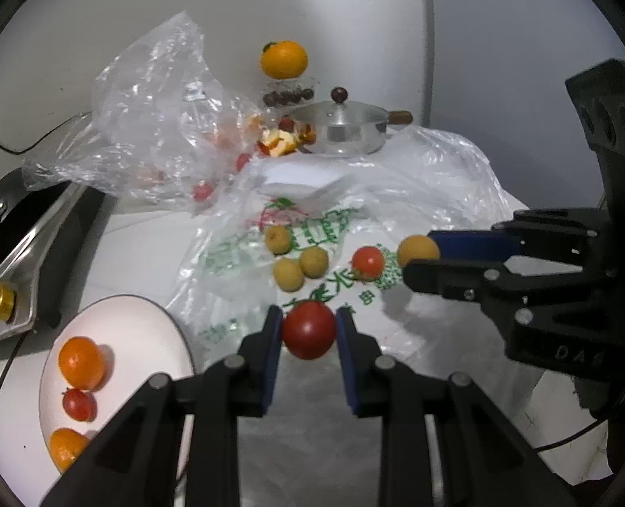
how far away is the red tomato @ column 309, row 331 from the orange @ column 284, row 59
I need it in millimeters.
Approximately 499 millimeters.
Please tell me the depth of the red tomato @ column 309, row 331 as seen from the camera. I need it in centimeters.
Its depth is about 10.5 centimeters.
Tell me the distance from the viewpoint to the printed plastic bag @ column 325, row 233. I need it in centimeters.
25.4 centimeters.
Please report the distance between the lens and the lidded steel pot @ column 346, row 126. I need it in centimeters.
About 33.3 centimeters.
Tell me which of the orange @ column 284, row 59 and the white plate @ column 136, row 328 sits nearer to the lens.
Pretty sure it's the white plate.
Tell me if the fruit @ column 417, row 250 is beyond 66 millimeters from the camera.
Yes
